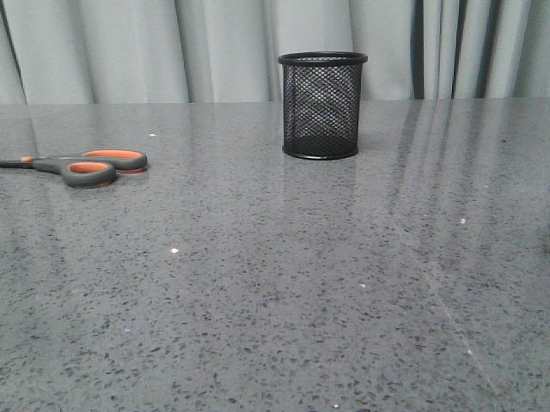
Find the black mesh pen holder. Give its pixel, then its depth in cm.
(322, 106), 40.4 cm
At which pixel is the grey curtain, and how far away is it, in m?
(106, 51), 0.715 m
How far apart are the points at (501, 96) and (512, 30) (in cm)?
10.3
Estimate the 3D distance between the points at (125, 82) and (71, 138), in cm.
13.4
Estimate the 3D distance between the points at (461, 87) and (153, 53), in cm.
51.7
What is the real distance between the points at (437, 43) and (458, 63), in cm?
5.9
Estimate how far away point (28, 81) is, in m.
0.689
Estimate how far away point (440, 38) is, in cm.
68.3
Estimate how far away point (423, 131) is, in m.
0.736
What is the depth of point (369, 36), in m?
0.713
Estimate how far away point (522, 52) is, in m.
0.753
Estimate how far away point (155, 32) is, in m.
0.656
